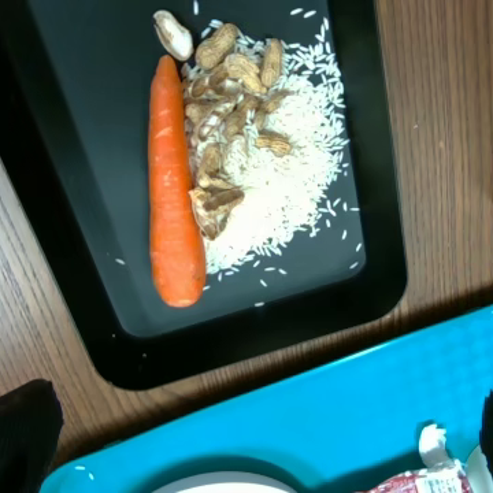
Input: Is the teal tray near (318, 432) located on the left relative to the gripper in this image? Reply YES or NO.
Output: NO
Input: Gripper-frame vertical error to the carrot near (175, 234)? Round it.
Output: The up/down offset of the carrot near (175, 234) from the tool axis, in the gripper frame, is 3 centimeters down.
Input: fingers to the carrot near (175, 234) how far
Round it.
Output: It measures 16 centimeters.
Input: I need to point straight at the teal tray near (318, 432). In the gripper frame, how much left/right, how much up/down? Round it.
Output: Go 4 centimeters to the right and 21 centimeters down.
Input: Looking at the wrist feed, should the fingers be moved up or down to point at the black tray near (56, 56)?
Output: The answer is up.
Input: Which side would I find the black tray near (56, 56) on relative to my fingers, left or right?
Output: I'm going with left.
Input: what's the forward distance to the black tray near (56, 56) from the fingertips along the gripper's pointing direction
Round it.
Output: Estimated 17 centimeters.
